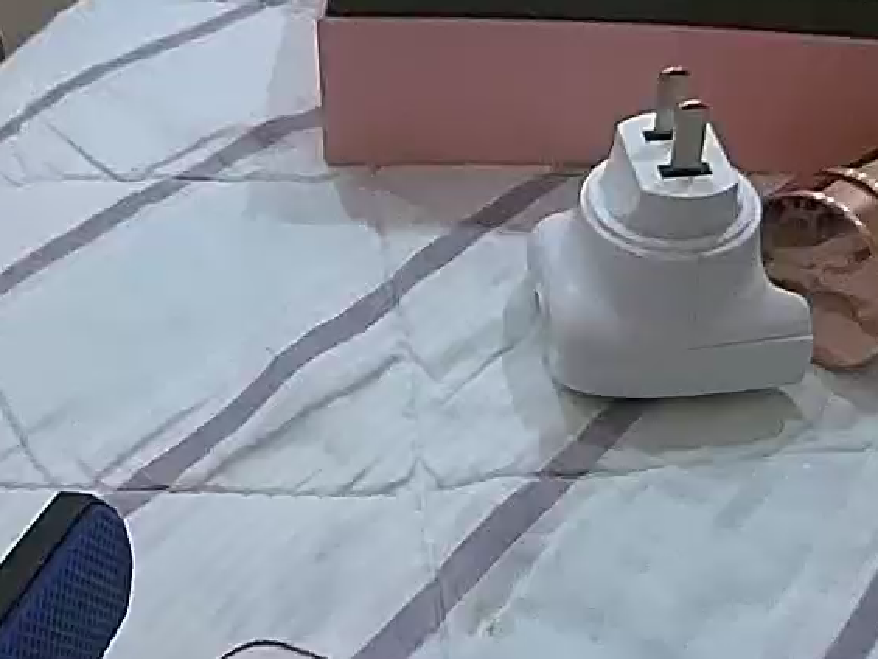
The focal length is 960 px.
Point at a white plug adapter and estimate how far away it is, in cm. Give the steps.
Position in the image: (656, 291)
Opposite edges: (642, 114), (687, 395)
Apparent size = sqrt((687 - 642)^2 + (395 - 114)^2) = 285 px
Real size ≈ 6.0 cm
Depth = focal length * real size / apparent size = 960 * 6.0 / 285 = 20.2 cm
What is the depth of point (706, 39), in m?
0.245
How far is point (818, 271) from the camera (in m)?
0.212
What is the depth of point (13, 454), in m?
0.177
